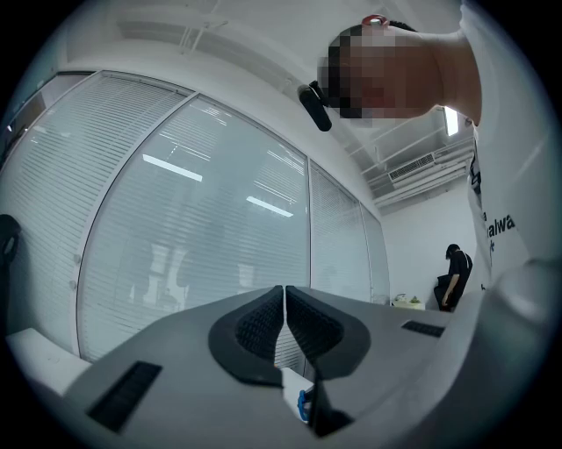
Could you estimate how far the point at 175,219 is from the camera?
16.94 inches

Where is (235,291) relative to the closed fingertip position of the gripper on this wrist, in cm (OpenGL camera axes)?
(-20.6, -23.7, -39.1)

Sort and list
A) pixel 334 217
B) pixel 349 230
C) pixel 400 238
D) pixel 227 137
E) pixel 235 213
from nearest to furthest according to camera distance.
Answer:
pixel 235 213
pixel 227 137
pixel 334 217
pixel 349 230
pixel 400 238

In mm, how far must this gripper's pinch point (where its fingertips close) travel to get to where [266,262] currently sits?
542

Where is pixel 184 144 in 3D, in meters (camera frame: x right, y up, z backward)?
(-0.486, 0.388, -0.511)

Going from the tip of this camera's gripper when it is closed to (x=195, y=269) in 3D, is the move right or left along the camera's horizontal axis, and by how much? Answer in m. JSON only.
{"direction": "left", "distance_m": 0.339}

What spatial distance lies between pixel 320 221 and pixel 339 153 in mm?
1442

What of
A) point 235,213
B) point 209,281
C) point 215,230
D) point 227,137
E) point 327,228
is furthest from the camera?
point 327,228

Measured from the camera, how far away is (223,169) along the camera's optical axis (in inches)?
24.32

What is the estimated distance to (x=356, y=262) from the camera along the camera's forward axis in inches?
45.61

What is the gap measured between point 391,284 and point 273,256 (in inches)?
94.02

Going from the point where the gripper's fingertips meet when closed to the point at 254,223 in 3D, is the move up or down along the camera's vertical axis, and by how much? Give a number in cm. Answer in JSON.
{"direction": "up", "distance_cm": 4.9}

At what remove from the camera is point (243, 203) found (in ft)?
2.105

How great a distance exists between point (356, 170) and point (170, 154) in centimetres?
256.6

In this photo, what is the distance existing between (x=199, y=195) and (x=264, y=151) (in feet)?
1.798

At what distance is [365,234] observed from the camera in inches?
59.67

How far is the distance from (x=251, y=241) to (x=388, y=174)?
2448mm

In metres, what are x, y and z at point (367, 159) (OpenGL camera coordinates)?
(1.604, 1.206, -2.138)

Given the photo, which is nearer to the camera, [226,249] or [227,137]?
[226,249]

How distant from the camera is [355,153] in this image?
207.4cm

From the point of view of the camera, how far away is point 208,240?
1.620 ft

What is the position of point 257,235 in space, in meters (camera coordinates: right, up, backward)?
(-0.124, -0.065, -0.639)

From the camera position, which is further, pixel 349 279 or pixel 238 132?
pixel 349 279

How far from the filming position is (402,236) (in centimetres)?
193.8

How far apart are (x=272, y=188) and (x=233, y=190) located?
0.828ft

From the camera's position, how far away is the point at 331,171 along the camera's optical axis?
1373mm

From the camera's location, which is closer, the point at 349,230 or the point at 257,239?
the point at 257,239
